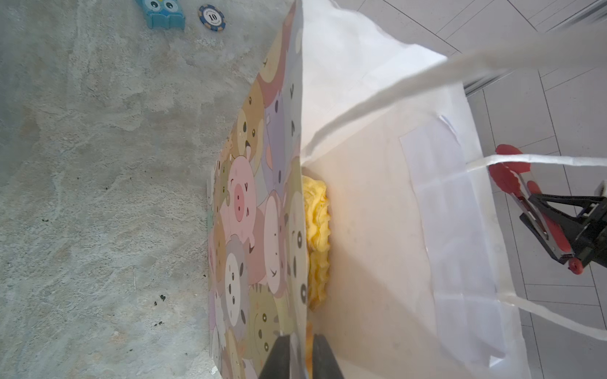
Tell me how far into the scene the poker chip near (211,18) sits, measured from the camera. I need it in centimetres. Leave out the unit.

38.6

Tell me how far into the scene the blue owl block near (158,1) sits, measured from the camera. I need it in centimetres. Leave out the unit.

34.3

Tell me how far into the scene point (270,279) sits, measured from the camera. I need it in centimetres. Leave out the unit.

11.7

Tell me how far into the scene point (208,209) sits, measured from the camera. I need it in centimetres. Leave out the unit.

31.6

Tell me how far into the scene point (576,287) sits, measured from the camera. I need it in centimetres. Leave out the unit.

55.5

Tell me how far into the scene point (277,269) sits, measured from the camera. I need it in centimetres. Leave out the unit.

10.7

